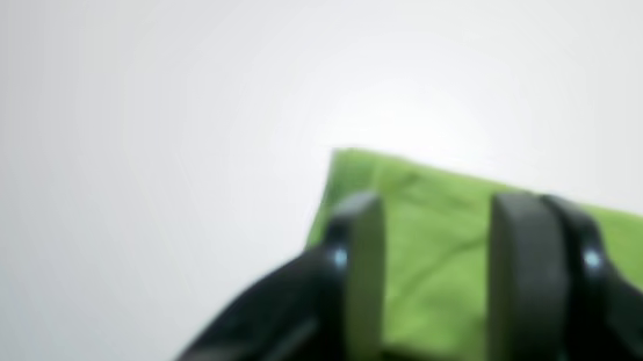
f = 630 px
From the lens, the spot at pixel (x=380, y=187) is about 21 cm away.
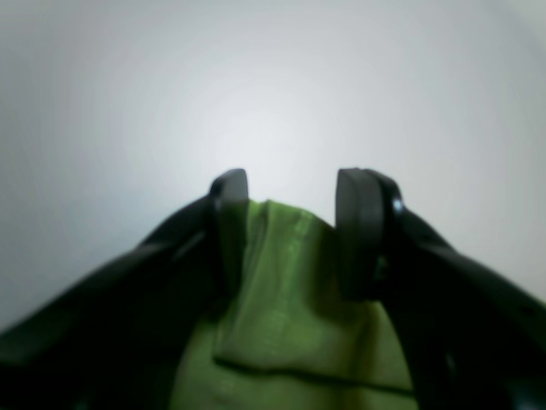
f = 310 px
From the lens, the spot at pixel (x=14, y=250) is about 12 cm away.
